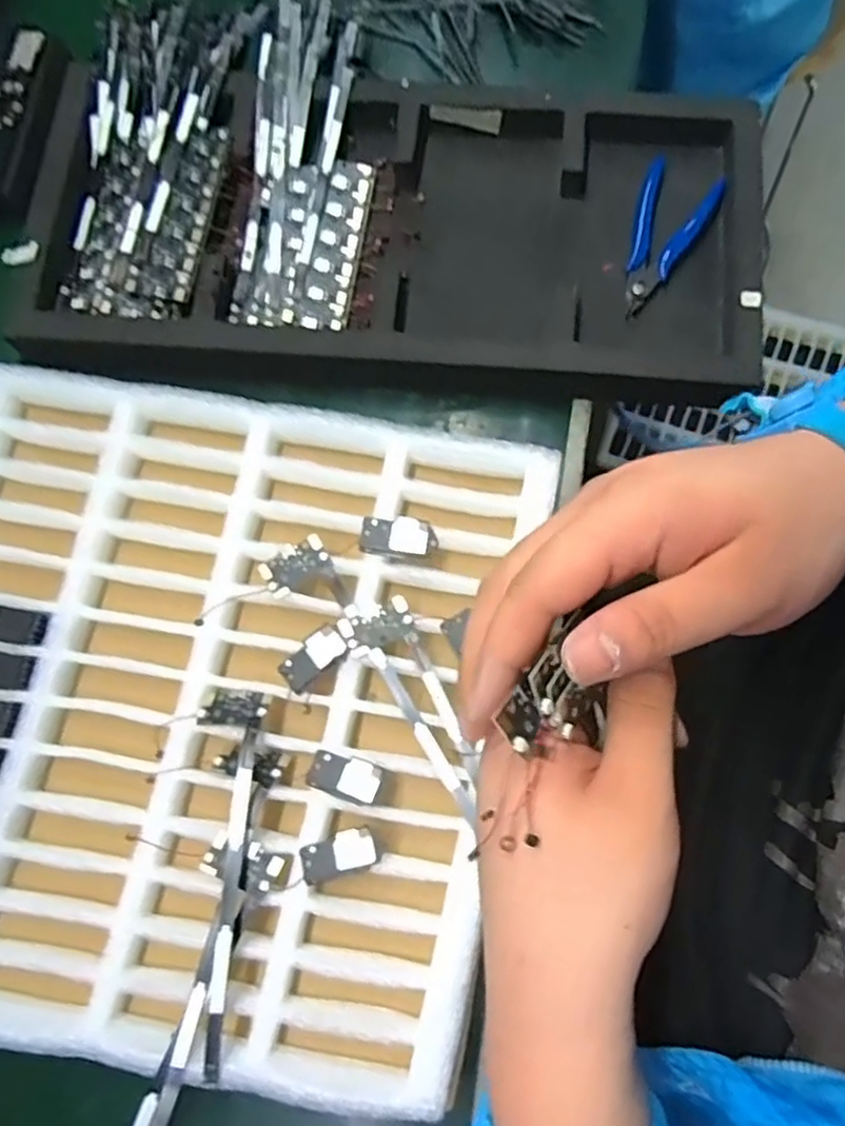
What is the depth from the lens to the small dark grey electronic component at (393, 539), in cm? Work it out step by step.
Edge pixels: (359, 535), (438, 541)
Physical size parallel to the image plane ≈ 4.3 cm
Size in pixels = √((438 - 359)² + (541 - 535)²) = 79 px
Focal length ≈ 680 px
Depth = focal length · physical size / size in pixels = 680 · 4.3 / 79 = 37.0 cm
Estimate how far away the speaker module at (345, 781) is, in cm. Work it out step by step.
Edge pixels: (310, 765), (381, 789)
Physical size parallel to the image plane ≈ 3.8 cm
Size in pixels = √((381 - 310)² + (789 - 765)²) = 75 px
Depth = focal length · physical size / size in pixels = 680 · 3.8 / 75 = 34.5 cm
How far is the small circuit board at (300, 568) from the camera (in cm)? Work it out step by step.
Edge pixels: (263, 565), (333, 565)
Physical size parallel to the image plane ≈ 3.8 cm
Size in pixels = 333 - 263 = 70 px
Depth = focal length · physical size / size in pixels = 680 · 3.8 / 70 = 36.9 cm
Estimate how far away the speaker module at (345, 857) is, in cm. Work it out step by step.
Edge pixels: (301, 868), (378, 843)
Physical size parallel to the image plane ≈ 4.0 cm
Size in pixels = √((378 - 301)² + (868 - 843)²) = 81 px
Depth = focal length · physical size / size in pixels = 680 · 4.0 / 81 = 33.6 cm
